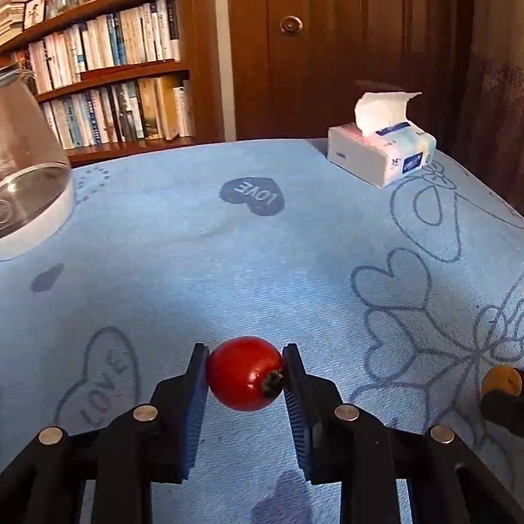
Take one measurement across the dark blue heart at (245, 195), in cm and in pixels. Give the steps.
Real size: about 6.5 cm
Edge pixels: (219, 195), (283, 197)
Size in pixels = sqrt((283 - 219)^2 + (197 - 195)^2) = 64 px
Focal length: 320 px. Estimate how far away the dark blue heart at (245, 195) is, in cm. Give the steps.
Distance = focal length * real size / size in pixels = 320 * 6.5 / 64 = 32.5 cm
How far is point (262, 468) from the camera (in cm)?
14.0
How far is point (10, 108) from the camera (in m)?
0.207
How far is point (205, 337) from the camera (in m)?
0.198
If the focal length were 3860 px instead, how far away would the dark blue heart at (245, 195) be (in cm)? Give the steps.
Distance = focal length * real size / size in pixels = 3860 * 6.5 / 64 = 392.0 cm
